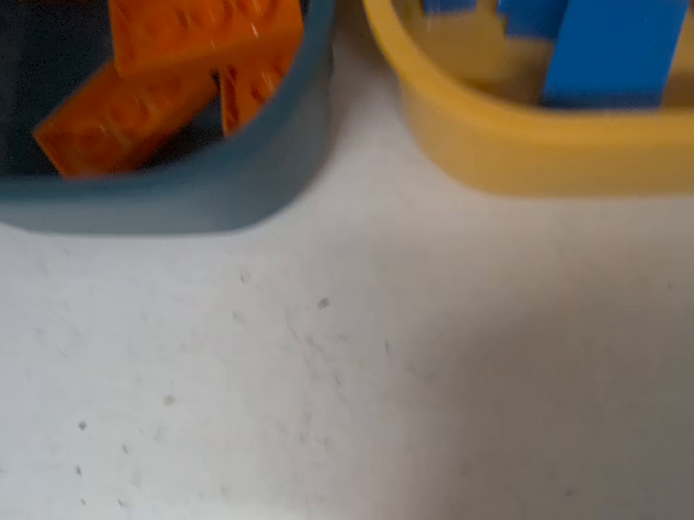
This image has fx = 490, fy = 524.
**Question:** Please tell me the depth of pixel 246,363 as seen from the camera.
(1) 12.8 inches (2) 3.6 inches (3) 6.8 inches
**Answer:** 3

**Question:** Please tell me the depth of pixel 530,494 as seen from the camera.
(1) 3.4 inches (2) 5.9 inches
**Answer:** 2

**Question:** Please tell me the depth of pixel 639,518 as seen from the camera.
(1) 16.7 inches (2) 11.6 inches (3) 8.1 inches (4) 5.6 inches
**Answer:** 4

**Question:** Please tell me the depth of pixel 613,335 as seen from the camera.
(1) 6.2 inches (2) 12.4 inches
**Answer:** 1

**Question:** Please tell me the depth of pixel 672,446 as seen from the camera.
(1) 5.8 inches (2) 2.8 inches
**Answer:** 1

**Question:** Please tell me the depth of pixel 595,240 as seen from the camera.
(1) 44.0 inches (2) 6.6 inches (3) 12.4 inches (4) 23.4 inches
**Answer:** 2

